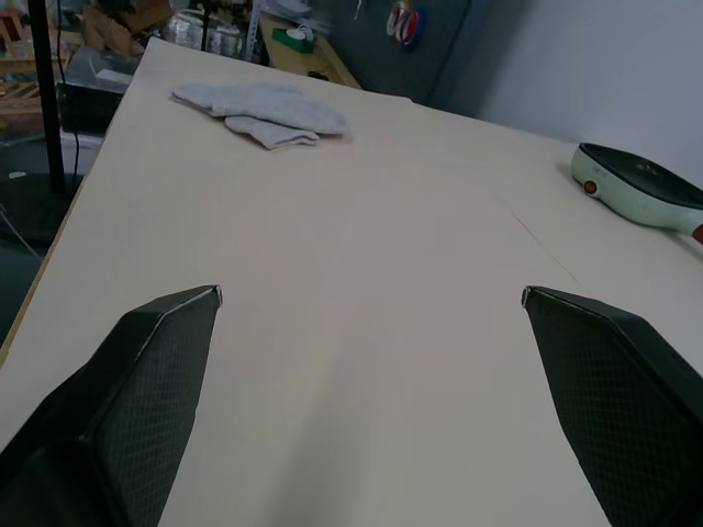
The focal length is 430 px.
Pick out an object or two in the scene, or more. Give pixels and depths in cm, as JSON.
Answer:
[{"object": "socks", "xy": [263, 111], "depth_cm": 44.5}]

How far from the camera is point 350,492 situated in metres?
0.163

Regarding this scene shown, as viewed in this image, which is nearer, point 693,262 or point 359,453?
point 359,453

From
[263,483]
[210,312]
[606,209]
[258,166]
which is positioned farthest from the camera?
[606,209]

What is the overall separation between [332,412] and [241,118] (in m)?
0.337

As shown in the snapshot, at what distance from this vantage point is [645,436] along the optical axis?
62 mm

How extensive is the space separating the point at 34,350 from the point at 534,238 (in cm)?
38.5

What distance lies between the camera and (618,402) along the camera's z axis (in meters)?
0.068

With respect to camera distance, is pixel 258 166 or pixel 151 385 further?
pixel 258 166

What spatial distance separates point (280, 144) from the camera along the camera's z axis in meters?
0.411

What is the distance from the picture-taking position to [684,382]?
0.197 feet

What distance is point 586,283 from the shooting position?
359mm

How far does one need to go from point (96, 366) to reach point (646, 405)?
8.1 cm

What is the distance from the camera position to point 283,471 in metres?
0.162

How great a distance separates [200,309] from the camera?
9.0cm

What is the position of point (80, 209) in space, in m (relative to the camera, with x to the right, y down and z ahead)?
(-0.165, -0.031, 0.258)

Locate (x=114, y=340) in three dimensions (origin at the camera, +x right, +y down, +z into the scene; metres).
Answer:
(-0.037, 0.013, 0.067)
